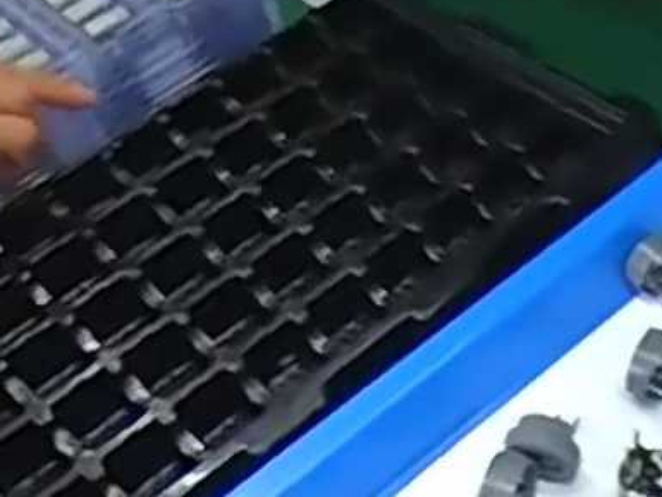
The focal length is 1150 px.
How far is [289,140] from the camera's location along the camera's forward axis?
22.19 inches

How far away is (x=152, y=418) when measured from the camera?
46.2 cm

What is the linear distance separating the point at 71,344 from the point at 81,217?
7.3 cm

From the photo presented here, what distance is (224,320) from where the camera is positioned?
50.7 cm

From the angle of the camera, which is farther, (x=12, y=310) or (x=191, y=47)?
(x=191, y=47)

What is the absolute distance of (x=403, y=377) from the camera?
1.464 feet

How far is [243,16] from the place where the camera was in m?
0.598

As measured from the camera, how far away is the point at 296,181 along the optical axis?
55.4 cm

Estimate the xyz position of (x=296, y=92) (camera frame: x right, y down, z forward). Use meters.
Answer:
(-0.016, -0.078, 0.588)

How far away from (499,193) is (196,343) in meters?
0.152

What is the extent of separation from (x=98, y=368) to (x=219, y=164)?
120 millimetres

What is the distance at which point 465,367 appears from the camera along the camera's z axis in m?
0.453

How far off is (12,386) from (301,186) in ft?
0.500

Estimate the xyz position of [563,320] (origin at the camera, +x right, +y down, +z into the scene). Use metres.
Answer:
(0.096, 0.030, 0.467)

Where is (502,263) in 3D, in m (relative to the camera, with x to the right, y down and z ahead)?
(0.071, 0.006, 0.472)

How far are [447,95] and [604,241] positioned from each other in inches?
4.97

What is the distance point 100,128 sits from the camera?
57.9 cm

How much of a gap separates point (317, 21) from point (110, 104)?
4.55 inches

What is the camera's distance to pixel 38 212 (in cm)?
56.4
